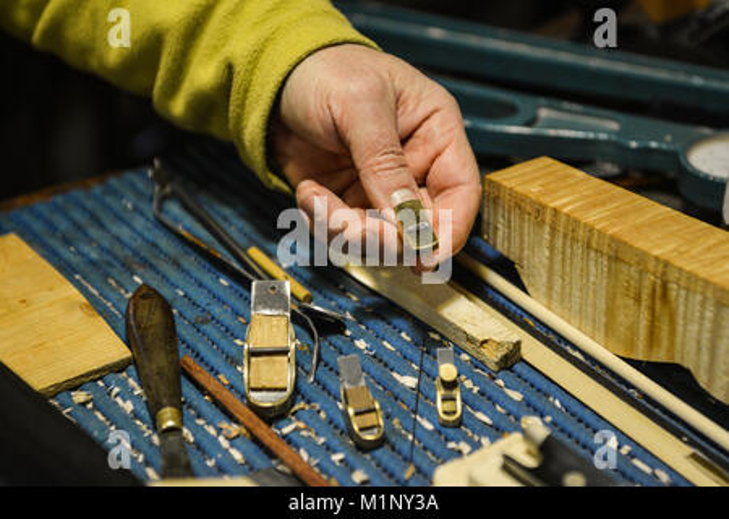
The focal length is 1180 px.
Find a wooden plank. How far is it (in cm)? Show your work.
Position in the image: (444, 313)
Endpoints: (350, 265), (519, 357)
Size in pixels = sqrt((519 - 350)^2 + (357 - 265)^2) = 192 px
Physical size ≈ 12.9 cm
Depth = focal length * physical size / size in pixels = 1180 * 12.9 / 192 = 79.3 cm
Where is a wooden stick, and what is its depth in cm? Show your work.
Position in the image: (253, 424)
Endpoints: (182, 359), (329, 485)
Size in pixels = sqrt((329 - 182)^2 + (485 - 359)^2) = 194 px
Physical size ≈ 11.8 cm
Depth = focal length * physical size / size in pixels = 1180 * 11.8 / 194 = 71.8 cm
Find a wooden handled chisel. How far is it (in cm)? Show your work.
Position in the image: (159, 373)
Endpoints: (143, 286), (177, 477)
Size in pixels = sqrt((177 - 143)^2 + (477 - 286)^2) = 194 px
Physical size ≈ 12.3 cm
Depth = focal length * physical size / size in pixels = 1180 * 12.3 / 194 = 74.8 cm
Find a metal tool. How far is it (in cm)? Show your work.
Position in the image: (240, 255)
Endpoints: (151, 175), (337, 330)
Size in pixels = sqrt((337 - 151)^2 + (330 - 175)^2) = 242 px
Physical size ≈ 17.5 cm
Depth = focal length * physical size / size in pixels = 1180 * 17.5 / 242 = 85.3 cm
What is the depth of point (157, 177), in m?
0.947
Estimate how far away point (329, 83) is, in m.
0.821
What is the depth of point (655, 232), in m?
0.730
